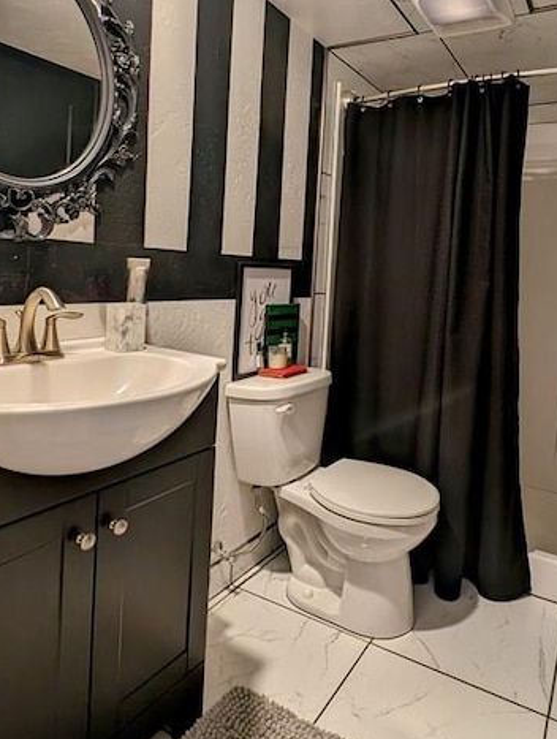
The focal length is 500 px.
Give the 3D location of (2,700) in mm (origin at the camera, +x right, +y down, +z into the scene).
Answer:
(-419, 507, 996)

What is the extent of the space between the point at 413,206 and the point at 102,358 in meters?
1.21

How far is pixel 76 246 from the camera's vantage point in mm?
1317

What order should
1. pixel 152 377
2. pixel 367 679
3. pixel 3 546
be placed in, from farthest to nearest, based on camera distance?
pixel 367 679 → pixel 152 377 → pixel 3 546

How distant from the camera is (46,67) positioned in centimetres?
118

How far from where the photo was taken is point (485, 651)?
5.24 ft

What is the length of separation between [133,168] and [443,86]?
113 centimetres

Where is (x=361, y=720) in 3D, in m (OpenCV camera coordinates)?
(0.23, 0.85, 1.40)

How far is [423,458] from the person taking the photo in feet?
6.06

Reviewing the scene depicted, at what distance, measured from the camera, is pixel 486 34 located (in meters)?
1.57

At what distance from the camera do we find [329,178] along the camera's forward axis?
6.71ft

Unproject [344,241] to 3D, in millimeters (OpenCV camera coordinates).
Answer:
(280, -538, 1983)

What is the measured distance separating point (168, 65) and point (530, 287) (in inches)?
76.8

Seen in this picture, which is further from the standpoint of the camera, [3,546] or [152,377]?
[152,377]

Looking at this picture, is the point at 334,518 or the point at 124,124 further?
the point at 334,518

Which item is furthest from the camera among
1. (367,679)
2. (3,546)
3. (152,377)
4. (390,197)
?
(390,197)

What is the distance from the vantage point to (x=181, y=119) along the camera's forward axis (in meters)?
1.46

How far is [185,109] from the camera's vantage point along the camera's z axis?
1.47 meters

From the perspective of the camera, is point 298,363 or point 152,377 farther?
point 298,363

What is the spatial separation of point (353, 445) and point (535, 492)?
3.60 feet

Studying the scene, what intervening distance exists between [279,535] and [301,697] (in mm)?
711

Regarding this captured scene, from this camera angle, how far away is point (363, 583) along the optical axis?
1686 mm

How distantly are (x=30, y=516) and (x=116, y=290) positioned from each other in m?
0.64
